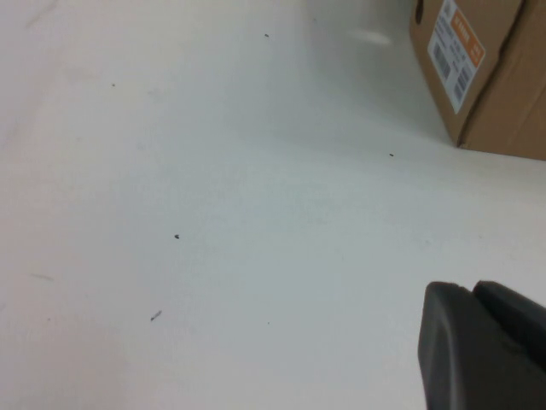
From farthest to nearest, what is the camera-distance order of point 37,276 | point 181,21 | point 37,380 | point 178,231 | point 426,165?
1. point 181,21
2. point 426,165
3. point 178,231
4. point 37,276
5. point 37,380

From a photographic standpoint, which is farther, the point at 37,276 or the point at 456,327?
the point at 37,276

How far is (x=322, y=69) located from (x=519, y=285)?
23.9 centimetres

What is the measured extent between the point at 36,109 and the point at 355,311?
23.6 centimetres

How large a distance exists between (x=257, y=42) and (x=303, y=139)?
0.467 feet

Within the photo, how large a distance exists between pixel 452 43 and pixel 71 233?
313mm

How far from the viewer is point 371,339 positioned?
0.808 feet

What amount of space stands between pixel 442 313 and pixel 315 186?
0.759 feet

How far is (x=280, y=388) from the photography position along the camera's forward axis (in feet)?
0.724

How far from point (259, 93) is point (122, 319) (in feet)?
0.723

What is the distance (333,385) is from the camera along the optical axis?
22.6cm

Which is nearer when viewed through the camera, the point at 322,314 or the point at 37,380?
the point at 37,380

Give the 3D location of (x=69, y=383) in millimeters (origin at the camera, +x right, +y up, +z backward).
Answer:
(-80, -67, -208)

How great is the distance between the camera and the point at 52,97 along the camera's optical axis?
1.131 ft

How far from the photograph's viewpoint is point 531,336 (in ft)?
0.280

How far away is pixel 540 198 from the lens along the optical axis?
0.352 meters

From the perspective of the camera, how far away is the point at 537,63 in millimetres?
329

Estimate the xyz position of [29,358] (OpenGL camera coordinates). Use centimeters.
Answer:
(-9.8, -5.8, -21.3)

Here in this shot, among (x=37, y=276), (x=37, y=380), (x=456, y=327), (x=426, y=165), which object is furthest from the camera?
(x=426, y=165)

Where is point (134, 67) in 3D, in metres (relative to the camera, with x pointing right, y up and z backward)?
(-0.102, 0.112, -0.390)

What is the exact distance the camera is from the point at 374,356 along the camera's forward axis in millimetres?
240

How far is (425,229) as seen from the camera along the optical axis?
1.017ft

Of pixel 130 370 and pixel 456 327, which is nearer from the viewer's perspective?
pixel 456 327
